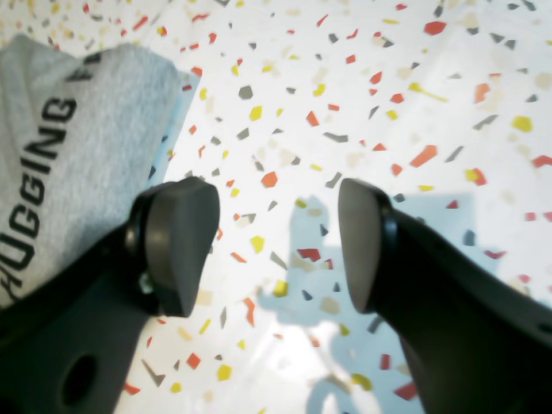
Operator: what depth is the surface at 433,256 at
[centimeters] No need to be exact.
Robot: 7 centimeters
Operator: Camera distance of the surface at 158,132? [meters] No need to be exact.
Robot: 0.27 meters
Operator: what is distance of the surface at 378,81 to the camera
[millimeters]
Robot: 246 millimeters
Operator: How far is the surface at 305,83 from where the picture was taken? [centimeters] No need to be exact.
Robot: 26 centimeters
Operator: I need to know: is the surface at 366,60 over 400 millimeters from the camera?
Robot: no
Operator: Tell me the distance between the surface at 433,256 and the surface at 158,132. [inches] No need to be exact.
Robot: 10 inches
